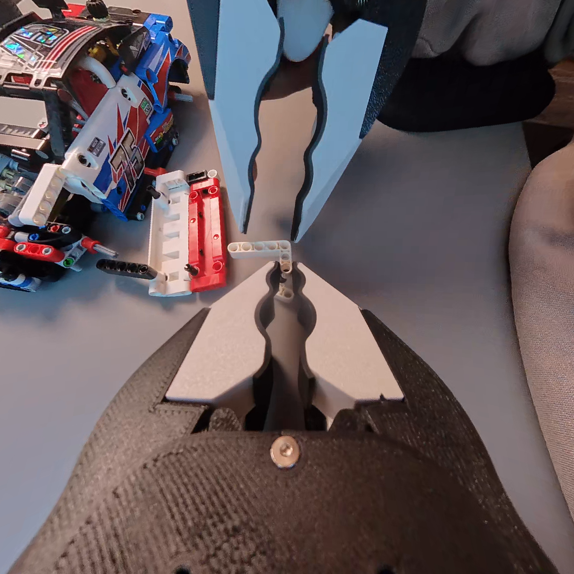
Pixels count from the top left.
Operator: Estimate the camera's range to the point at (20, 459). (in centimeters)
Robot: 12.7 centimeters
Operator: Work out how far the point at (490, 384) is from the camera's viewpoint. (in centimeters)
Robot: 14.6 centimeters
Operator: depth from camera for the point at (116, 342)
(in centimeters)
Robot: 15.0 centimeters
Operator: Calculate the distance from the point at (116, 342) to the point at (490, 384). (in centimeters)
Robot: 23.0 centimeters
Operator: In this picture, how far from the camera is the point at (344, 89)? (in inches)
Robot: 4.4 inches
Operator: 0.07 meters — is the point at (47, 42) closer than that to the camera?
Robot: no
